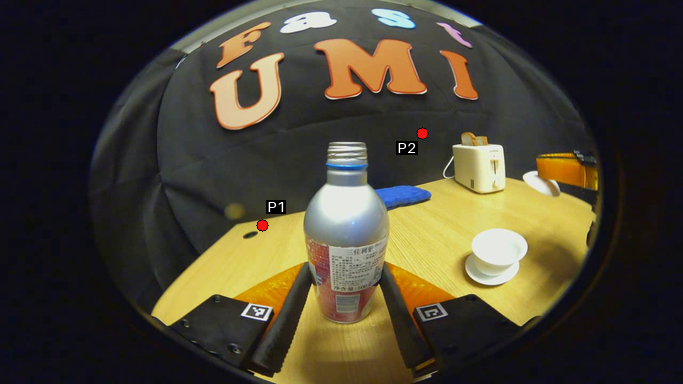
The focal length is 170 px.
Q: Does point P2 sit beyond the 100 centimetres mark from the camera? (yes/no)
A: no
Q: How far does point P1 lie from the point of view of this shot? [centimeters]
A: 49
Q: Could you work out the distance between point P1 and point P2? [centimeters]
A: 62
